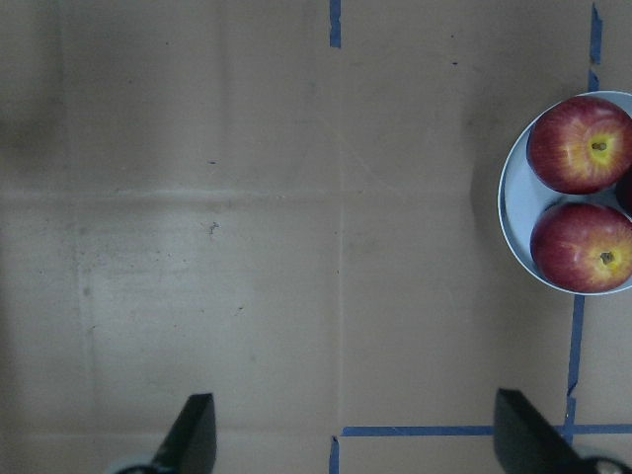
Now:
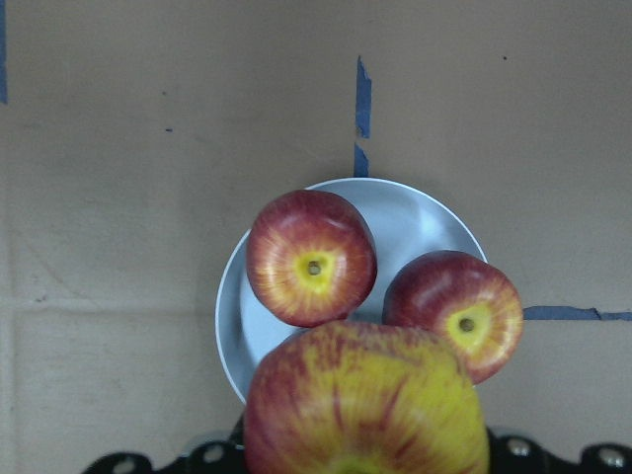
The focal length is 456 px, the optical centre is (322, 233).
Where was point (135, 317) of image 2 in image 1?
[427, 202]
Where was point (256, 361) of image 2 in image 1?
[516, 231]
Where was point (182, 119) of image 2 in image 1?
[465, 55]
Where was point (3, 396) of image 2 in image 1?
[331, 263]
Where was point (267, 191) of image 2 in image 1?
[524, 106]
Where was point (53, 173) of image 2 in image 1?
[372, 98]
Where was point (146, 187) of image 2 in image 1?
[438, 106]
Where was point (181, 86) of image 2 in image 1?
[464, 30]
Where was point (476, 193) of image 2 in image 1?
out of view
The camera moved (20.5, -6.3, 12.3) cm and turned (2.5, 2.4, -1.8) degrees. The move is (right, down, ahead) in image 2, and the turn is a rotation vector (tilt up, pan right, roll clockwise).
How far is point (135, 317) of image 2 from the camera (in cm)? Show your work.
Match in image 1: (427, 202)
Lens distortion: small
With the camera's turn undone = (427, 202) rotated by (-2.5, -2.4, 1.8) degrees = (407, 225)
Disparity in x = 407 - 135 = 272 px
Pixels from centre = 407 - 322 = 85 px
Depth = (focal length * move right - pixels from centre * move ahead) / disparity = (456 * 20.5 - 85 * 12.3) / 272 = (9348 - 1045.5) / 272 = 8302.5 / 272 = 30.5 cm
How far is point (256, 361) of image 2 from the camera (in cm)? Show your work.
Match in image 1: (516, 231)
Lens distortion: small
With the camera's turn undone = (516, 231) rotated by (-2.5, -2.4, 1.8) degrees = (494, 256)
Disparity in x = 494 - 256 = 238 px
Pixels from centre = 494 - 322 = 172 px
Depth = (focal length * move right - pixels from centre * move ahead) / disparity = (456 * 20.5 - 172 * 12.3) / 238 = (9348 - 2115.6) / 238 = 7232.4 / 238 = 30.4 cm
